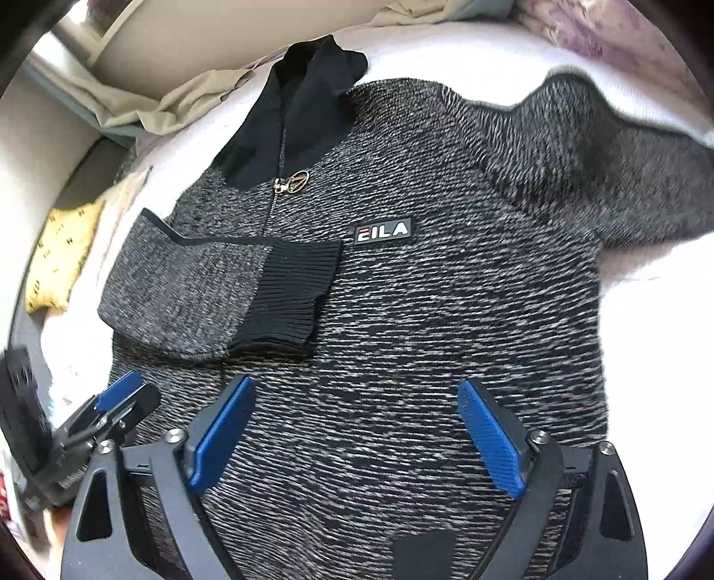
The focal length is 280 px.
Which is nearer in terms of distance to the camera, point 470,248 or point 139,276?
point 470,248

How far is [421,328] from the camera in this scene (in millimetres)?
150

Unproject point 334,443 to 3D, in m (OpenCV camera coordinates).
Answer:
(-0.011, 0.079, 0.145)

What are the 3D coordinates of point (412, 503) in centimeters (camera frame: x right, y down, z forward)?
(3.0, 10.0, 11.3)

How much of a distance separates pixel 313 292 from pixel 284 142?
0.211 meters

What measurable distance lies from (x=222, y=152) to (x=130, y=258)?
0.192 meters

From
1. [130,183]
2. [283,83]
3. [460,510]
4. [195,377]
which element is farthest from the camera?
[130,183]

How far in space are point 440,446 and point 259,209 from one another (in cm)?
27.2

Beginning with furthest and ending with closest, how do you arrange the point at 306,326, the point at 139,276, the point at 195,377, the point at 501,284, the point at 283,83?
1. the point at 283,83
2. the point at 139,276
3. the point at 195,377
4. the point at 306,326
5. the point at 501,284

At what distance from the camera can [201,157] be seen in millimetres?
390

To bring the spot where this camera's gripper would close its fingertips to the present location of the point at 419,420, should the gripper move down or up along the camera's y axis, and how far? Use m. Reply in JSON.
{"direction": "down", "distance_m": 0.023}

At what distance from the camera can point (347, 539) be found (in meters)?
0.112

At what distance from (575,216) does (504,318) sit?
3.23 inches

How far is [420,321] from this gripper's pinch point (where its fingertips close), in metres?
0.051

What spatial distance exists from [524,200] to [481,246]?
4.5 centimetres

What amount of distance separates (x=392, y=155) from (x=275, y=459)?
24.5 centimetres

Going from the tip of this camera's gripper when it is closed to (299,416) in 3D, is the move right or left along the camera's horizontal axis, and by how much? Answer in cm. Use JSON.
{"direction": "left", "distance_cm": 3.5}

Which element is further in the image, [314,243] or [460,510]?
[314,243]

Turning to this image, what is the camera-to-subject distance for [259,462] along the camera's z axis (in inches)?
6.18

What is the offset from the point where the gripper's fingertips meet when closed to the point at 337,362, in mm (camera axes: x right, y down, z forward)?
(-11, -2, 35)

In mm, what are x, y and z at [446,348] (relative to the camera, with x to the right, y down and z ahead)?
(49, 23, 139)

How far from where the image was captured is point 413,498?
0.114 meters

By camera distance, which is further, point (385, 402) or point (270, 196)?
point (270, 196)

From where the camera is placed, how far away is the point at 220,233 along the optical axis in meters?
0.277

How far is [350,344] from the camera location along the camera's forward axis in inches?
6.48

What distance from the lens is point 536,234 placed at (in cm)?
13.1

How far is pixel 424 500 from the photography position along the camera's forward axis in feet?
0.365
